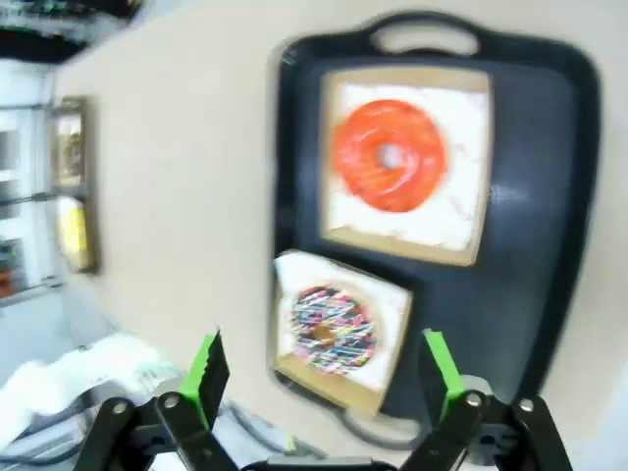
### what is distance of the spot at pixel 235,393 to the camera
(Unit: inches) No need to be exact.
20 inches

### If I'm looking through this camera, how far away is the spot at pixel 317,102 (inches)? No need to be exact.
13 inches

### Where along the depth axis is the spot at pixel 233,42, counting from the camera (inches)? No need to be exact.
14 inches

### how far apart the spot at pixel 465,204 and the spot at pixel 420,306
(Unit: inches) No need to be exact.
4 inches

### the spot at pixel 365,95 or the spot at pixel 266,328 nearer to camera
The spot at pixel 365,95

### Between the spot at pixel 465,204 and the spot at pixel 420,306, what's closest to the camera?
The spot at pixel 465,204

